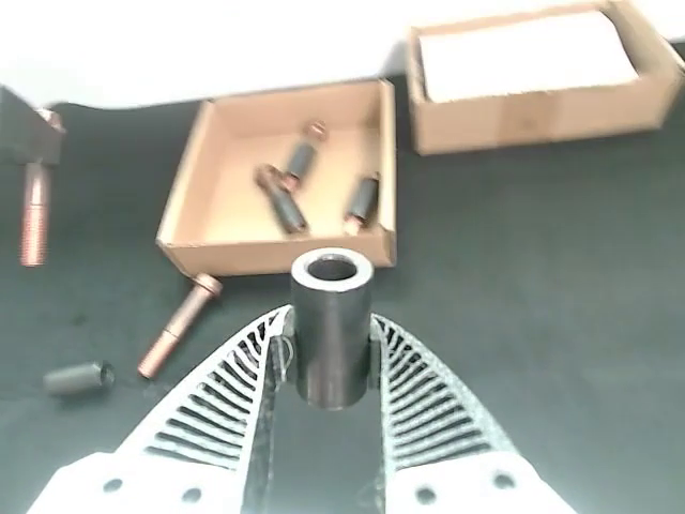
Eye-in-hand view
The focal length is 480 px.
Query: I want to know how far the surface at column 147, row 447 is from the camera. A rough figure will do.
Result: roughly 0.08 m
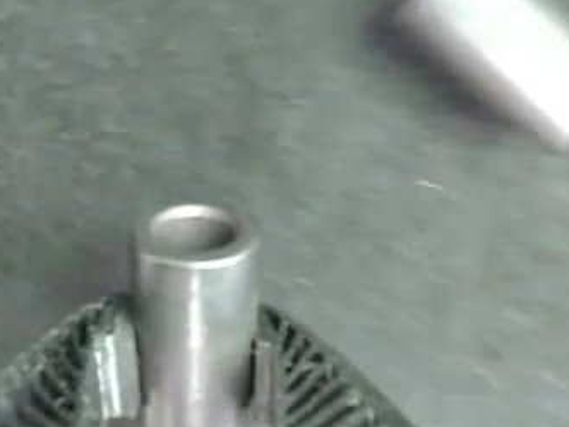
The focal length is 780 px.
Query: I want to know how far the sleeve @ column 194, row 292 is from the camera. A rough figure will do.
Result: roughly 0.11 m
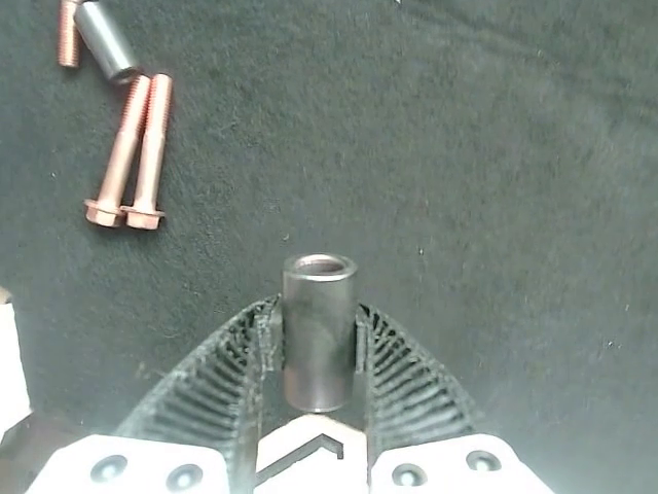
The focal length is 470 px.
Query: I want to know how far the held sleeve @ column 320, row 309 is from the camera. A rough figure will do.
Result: roughly 0.12 m
